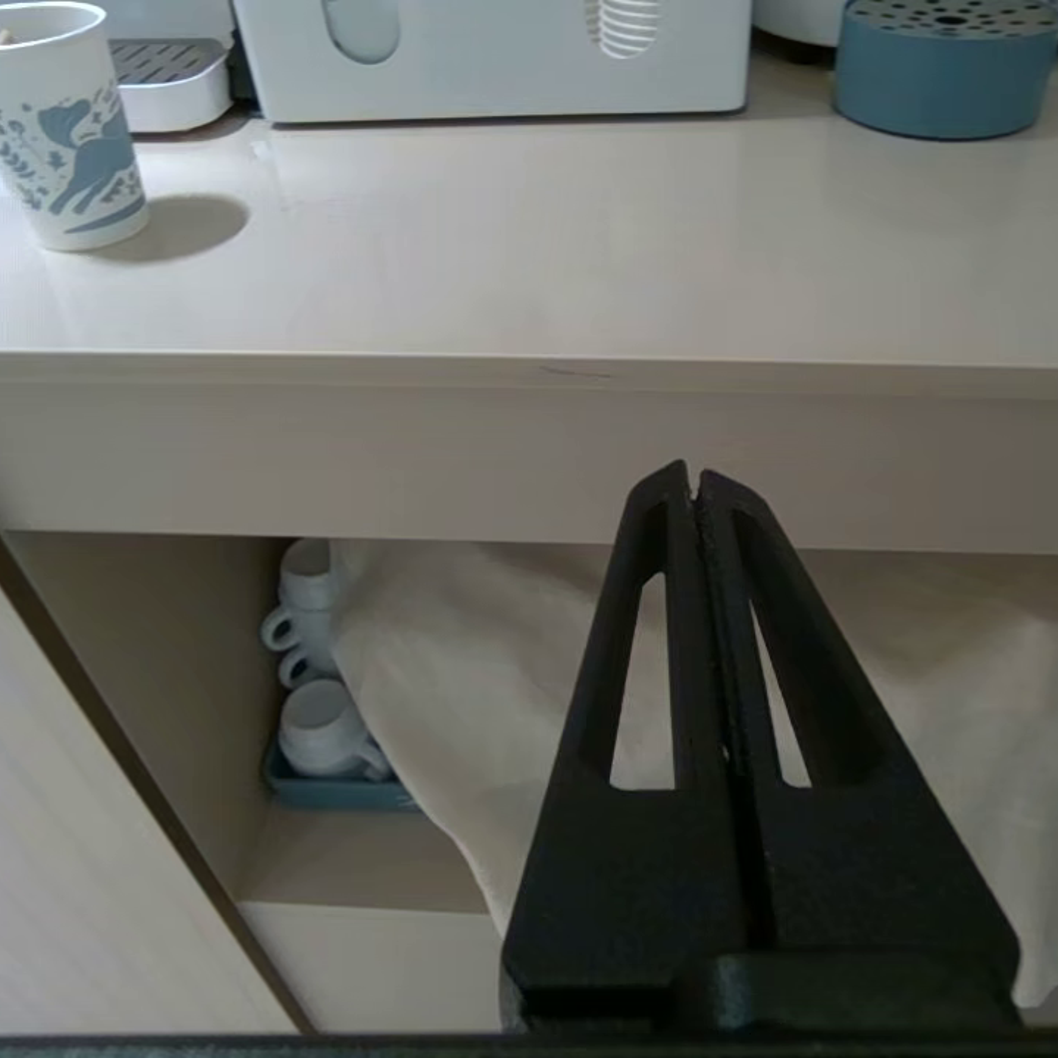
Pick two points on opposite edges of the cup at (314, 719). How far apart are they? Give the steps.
Real span: about 8.2 cm
Edges: (295, 686), (346, 776)
Apparent span = sqrt((346 - 295)^2 + (776 - 686)^2) = 103 px
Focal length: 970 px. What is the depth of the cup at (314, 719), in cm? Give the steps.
Distance = focal length * real span / apparent span = 970 * 8.2 / 103 = 77.2 cm
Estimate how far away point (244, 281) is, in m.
0.421
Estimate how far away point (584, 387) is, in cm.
37.6
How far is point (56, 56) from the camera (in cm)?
39.1
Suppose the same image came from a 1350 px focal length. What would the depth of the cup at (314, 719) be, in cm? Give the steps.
Distance = focal length * real span / apparent span = 1350 * 8.2 / 103 = 107.5 cm
